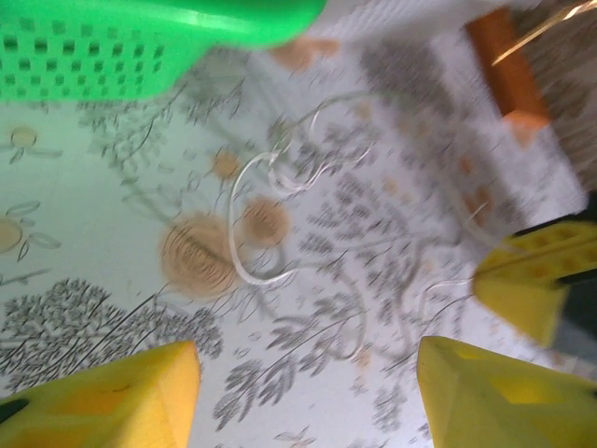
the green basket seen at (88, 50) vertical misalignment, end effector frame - up: 7.2 centimeters
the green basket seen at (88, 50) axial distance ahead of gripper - 6.1 centimeters
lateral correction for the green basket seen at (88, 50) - left
